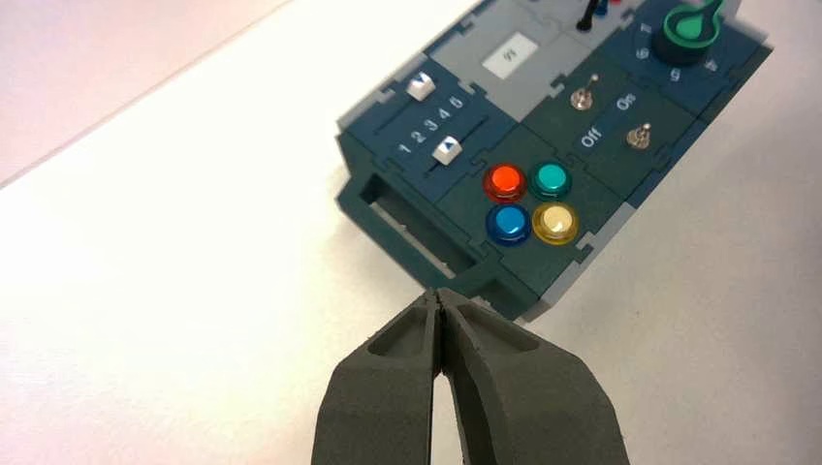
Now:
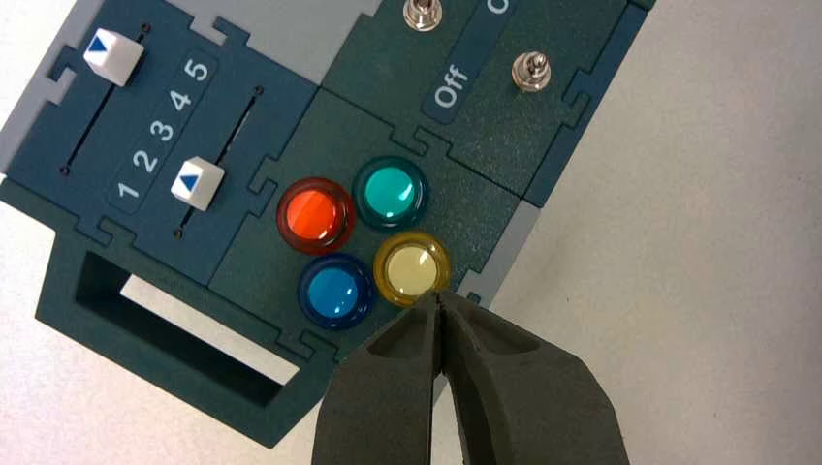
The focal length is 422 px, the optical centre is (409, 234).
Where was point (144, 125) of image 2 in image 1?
[422, 120]
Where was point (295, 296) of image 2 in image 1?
[483, 221]
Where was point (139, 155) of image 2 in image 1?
[415, 133]
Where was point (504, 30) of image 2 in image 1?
[624, 117]
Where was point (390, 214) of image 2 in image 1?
[549, 187]
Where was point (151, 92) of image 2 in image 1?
[430, 107]
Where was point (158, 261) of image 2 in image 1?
[411, 186]
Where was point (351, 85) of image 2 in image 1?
[536, 126]
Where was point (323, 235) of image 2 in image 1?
[510, 190]
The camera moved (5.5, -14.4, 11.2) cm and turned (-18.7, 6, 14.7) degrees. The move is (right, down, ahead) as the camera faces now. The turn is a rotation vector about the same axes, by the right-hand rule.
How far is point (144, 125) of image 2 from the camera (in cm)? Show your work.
Same point in image 1: (422, 120)
Lens distortion: small
With the camera's turn undone = (422, 120) rotated by (18.7, -6, -14.7) degrees = (322, -42)
Shift in x = 322 - 144 = 178 px
Pixels from centre = 322 - 409 = -87 px
Depth = (focal length * move right - pixels from centre * move ahead) / shift = (422 * 5.5 - (-87) * 11.2) / 178 = (2321 - (-974.4)) / 178 = 3295.4 / 178 = 18.5 cm
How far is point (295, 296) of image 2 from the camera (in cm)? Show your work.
Same point in image 1: (483, 221)
Lens distortion: small
With the camera's turn undone = (483, 221) rotated by (18.7, -6, -14.7) degrees = (417, 65)
Shift in y = 65 - 296 = -231 px
Pixels from centre = 65 - 234 = -169 px
Depth = (focal length * move down - pixels from centre * move ahead) / shift = (422 * (-14.4) - (-169) * 11.2) / (-231) = (-6076.8 - (-1892.8)) / (-231) = -4184 / (-231) = 18.1 cm
